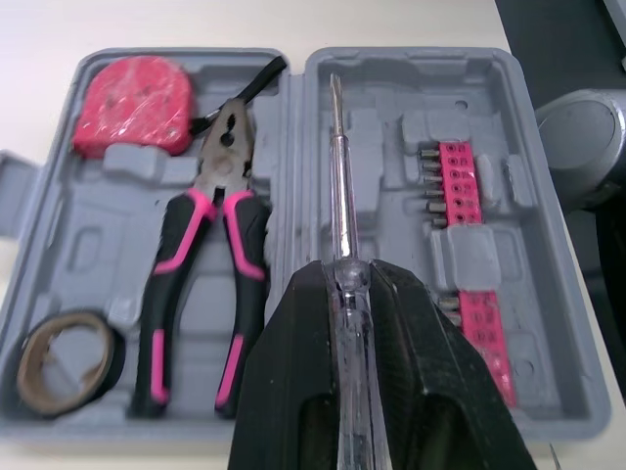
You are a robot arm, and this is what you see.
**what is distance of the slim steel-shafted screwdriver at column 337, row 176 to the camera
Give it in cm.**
Close to 11.2cm.

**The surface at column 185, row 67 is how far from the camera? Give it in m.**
Looks like 0.217m.

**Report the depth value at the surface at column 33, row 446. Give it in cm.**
15.9cm from the camera.

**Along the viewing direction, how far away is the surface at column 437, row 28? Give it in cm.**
The depth is 24.6cm.

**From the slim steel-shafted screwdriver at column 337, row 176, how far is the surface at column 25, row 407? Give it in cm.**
Around 15.6cm.

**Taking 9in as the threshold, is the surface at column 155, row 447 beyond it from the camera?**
No.

